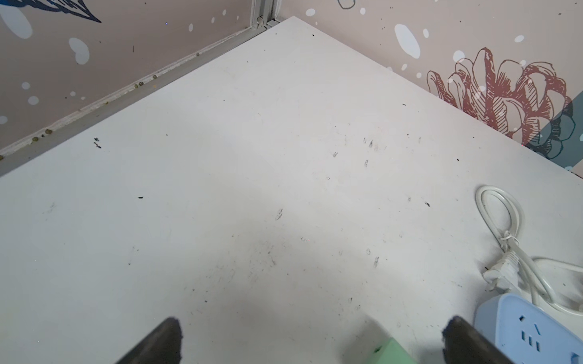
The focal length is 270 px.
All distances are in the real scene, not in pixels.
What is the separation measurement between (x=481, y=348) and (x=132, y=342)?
19.0 centimetres

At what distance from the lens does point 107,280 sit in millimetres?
192

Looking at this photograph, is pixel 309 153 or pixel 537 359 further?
pixel 309 153

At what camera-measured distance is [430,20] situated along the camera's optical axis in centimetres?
43.0

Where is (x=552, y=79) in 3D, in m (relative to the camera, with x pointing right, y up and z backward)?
(0.422, 0.155, -0.400)

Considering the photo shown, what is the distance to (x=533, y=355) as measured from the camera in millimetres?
194

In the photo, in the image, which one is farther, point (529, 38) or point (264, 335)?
point (529, 38)

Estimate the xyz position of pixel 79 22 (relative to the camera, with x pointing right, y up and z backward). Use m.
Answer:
(-0.211, 0.149, -0.282)

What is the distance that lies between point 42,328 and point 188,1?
38.3 cm

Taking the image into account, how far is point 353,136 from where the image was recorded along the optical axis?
0.343 m

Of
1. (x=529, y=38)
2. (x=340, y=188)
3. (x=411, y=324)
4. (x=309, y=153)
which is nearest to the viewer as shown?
(x=411, y=324)

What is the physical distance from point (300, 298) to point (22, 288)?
177 mm

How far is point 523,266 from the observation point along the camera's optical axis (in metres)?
0.266

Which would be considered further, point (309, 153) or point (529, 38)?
point (529, 38)

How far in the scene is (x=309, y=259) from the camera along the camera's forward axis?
9.16 inches

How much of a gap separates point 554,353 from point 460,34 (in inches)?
16.82

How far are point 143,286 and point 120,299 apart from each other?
0.54 inches

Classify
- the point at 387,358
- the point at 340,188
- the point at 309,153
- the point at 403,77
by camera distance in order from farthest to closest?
the point at 403,77 > the point at 309,153 > the point at 340,188 > the point at 387,358

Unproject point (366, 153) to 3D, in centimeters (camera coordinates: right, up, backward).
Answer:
(9.4, 3.3, -33.0)

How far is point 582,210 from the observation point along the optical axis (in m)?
0.375

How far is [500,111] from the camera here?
1.498ft

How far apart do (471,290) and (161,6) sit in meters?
0.471

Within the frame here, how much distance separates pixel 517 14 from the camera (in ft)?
1.238
